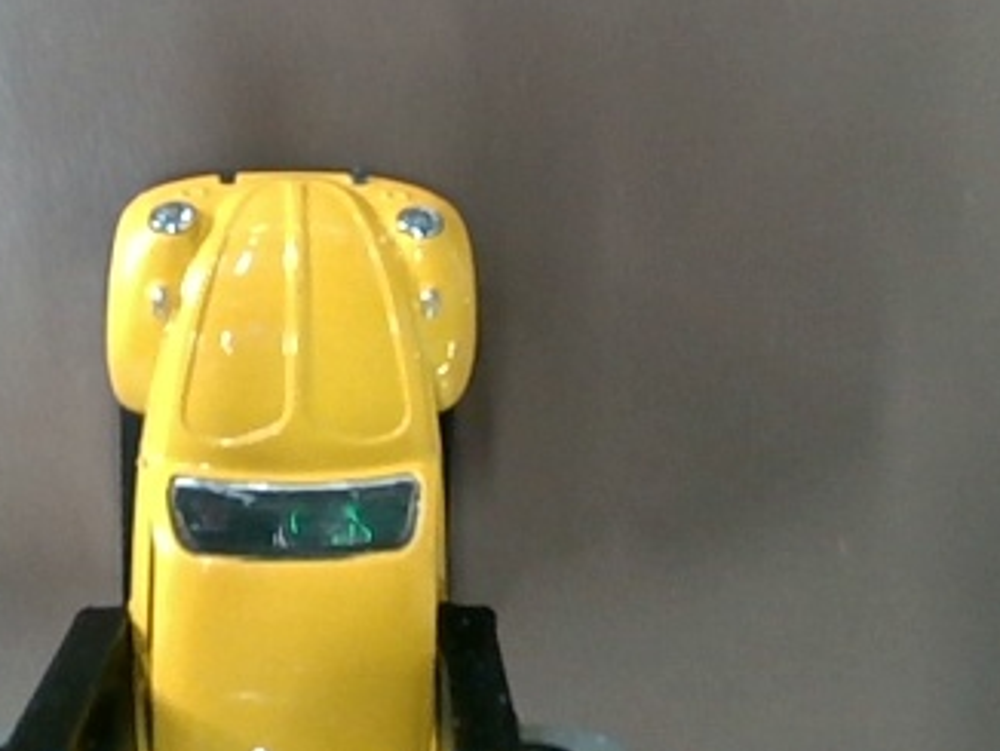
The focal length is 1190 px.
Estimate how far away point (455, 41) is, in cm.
16.0
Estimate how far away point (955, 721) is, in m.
0.18
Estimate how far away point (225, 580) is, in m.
0.14
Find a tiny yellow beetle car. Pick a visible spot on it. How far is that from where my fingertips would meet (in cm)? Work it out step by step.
Where the fingertips would meet: pixel (281, 671), depth ≈ 16.4 cm
Tiny yellow beetle car: pixel (289, 547), depth ≈ 13.6 cm
Forward = object depth - fingertip depth = 13.6 - 16.4 = -2.8 cm
Right of the fingertips ≈ 0.3 cm
Down from the fingertips ≈ -2.5 cm
Straight-line distance = √(forward² + right² + down²) = √((-2.8)² + 0.3² + (-2.5)²) = 3.8 cm
